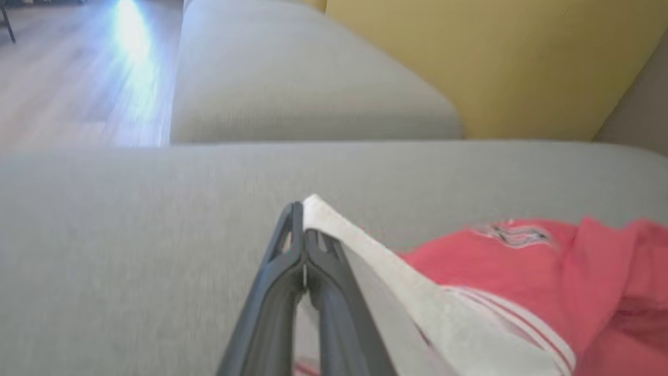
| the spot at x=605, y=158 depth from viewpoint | 49 cm. |
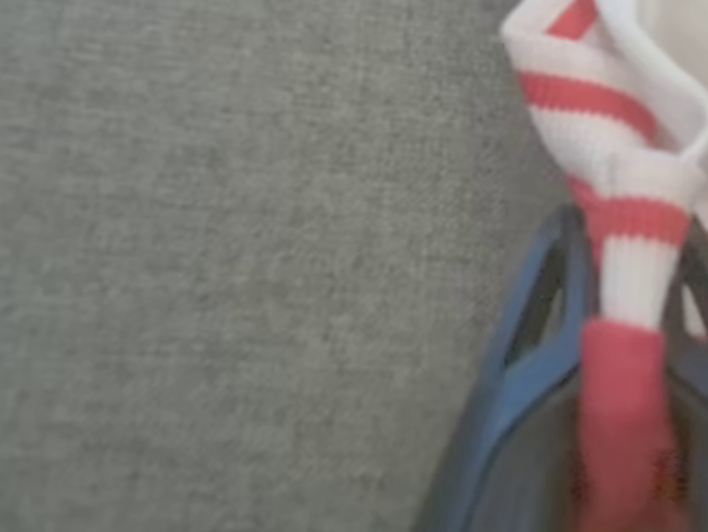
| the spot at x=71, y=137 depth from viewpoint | 13 cm. |
